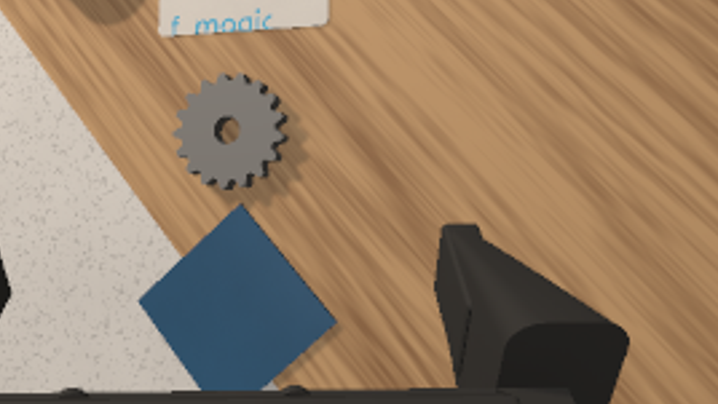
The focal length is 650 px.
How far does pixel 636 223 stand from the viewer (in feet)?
0.87

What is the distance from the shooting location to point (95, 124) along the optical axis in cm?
31.1

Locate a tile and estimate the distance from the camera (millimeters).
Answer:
(237,309), 292 millimeters

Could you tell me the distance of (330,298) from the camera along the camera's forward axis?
0.29 m

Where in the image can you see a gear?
[250,140]

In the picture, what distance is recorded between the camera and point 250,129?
0.938ft

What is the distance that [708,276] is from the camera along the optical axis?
0.26m
